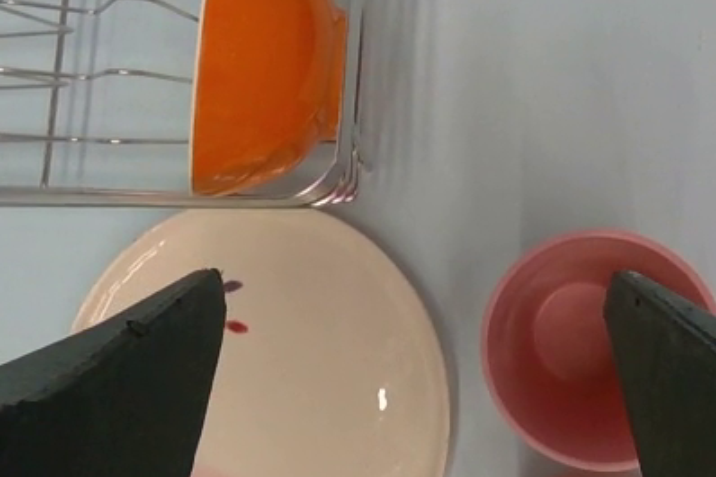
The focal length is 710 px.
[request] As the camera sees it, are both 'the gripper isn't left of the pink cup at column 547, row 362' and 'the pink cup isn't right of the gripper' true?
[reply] no
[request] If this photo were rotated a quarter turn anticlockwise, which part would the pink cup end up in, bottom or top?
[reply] top
